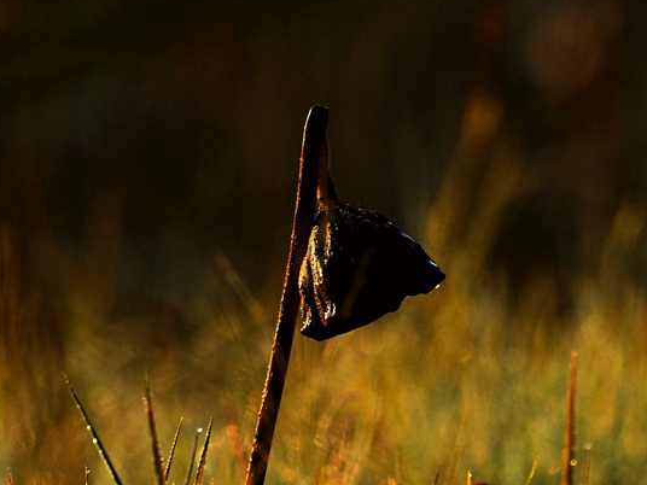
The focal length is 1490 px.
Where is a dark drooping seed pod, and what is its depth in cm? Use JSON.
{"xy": [357, 269], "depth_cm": 83.1}
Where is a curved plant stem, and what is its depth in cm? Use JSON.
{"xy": [280, 339], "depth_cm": 87.8}
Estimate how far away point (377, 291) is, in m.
0.833
